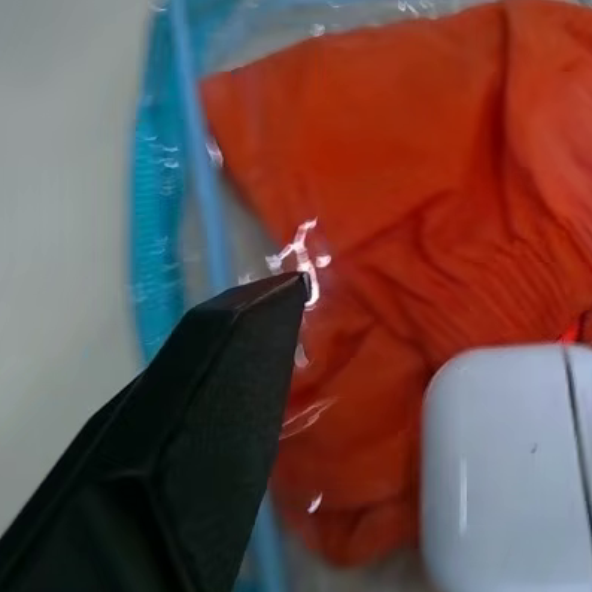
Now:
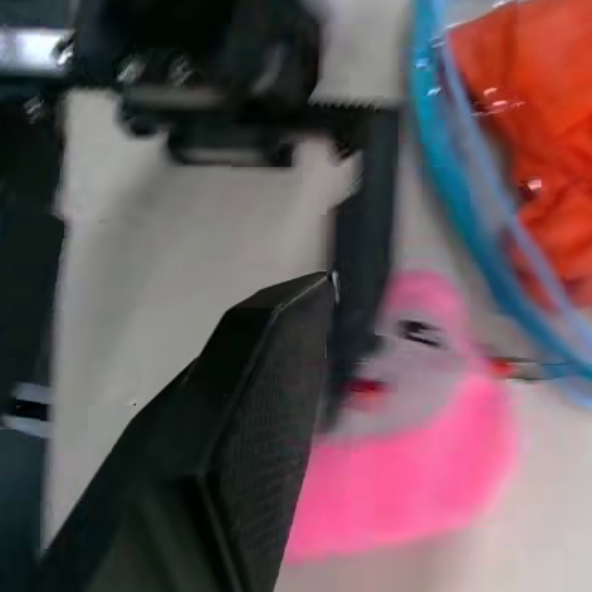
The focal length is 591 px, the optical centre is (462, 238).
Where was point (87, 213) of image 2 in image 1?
out of view
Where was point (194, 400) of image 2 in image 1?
on the gripper
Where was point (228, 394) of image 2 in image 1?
on the gripper
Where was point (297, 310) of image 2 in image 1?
on the gripper
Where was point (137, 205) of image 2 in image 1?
out of view
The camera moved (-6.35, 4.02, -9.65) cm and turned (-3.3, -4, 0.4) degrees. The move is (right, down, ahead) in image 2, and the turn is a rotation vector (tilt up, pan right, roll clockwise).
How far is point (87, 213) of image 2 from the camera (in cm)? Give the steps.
Match in image 1: out of view, so can't triangulate
Depth by eye ≈ 24.9 cm
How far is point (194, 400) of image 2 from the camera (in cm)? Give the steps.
Match in image 1: it moves with the camera, so can't triangulate
Depth by eye ≈ 6.2 cm
